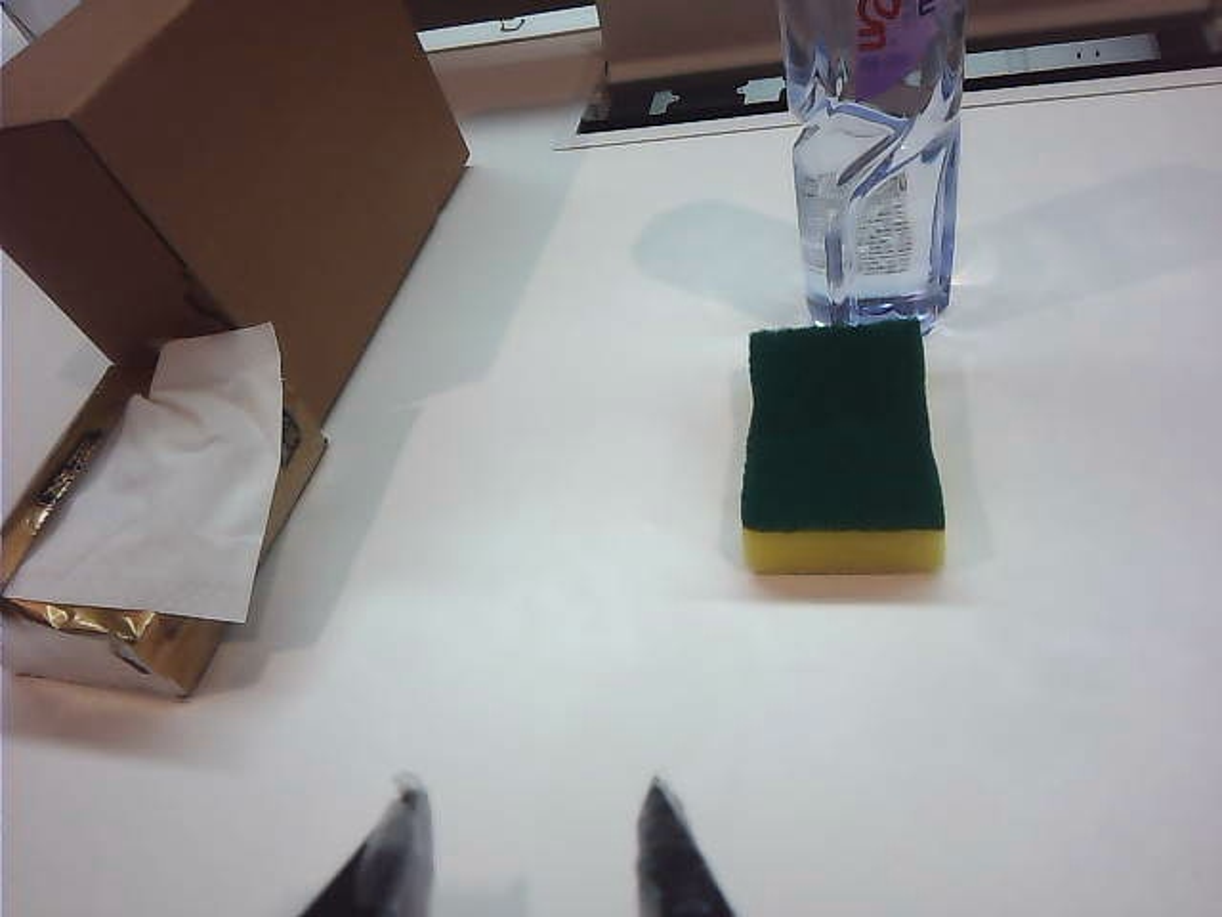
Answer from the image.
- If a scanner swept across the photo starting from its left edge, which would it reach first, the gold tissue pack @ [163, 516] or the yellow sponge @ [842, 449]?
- the gold tissue pack
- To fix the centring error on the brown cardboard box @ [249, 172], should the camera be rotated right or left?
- left
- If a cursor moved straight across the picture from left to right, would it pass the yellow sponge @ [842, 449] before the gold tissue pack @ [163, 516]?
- no
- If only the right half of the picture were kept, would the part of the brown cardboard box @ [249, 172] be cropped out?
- yes
